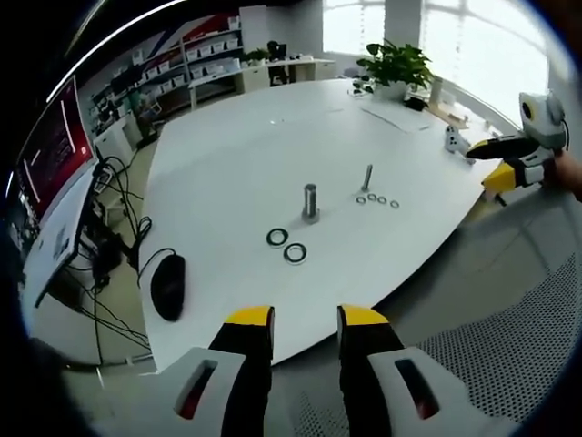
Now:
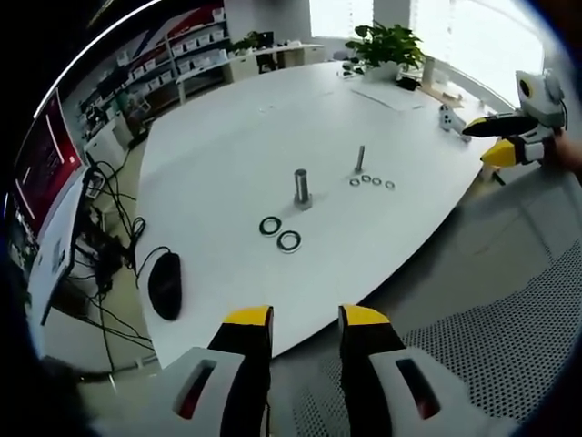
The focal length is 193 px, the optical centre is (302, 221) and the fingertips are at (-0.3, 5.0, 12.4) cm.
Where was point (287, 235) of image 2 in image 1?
[293, 247]
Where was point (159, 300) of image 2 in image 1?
[161, 301]
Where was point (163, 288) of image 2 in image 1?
[166, 289]
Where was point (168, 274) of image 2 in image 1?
[173, 276]
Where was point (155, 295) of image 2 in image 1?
[158, 295]
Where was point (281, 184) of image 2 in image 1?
[290, 197]
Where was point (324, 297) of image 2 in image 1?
[326, 308]
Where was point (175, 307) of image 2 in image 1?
[176, 308]
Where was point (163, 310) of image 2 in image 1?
[164, 311]
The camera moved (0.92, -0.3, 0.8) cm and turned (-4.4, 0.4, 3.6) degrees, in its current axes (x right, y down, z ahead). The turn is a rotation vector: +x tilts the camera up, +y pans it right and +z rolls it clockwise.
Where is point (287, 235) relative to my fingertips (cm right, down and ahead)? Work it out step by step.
In image 1: (293, 247)
Lens distortion: small
With the camera's turn undone = (293, 247) rotated by (4.4, -0.4, -3.6) degrees = (293, 233)
Disparity in x = 293 - 287 = 6 px, too small to triangulate
Depth by eye ≈ 28.7 cm
Right of the camera = (x - centre x) × depth / focal length = (287 - 302) × 28.7 / 193 = -2.2 cm
Down from the camera = (y - centre y) × depth / focal length = (235 - 221) × 28.7 / 193 = 2.1 cm
Offset = (right, down, depth) - fingertips = (-2.2, 2.1, 28.7) - (-0.3, 5.0, 12.4) = (-1.9, -2.9, 16.3) cm
Between the fingers? no
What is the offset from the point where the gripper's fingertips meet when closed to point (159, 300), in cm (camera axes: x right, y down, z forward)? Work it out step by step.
In image 1: (161, 301)
Lens distortion: too large to triangulate
Depth by eye ≈ 20.8 cm
Right of the camera ≈ -21.0 cm
Down from the camera ≈ 11.6 cm
Offset = (right, down, depth) - fingertips = (-21.0, 11.6, 20.8) - (-0.3, 5.0, 12.4) = (-20.7, 6.6, 8.4) cm
Between the fingers? no
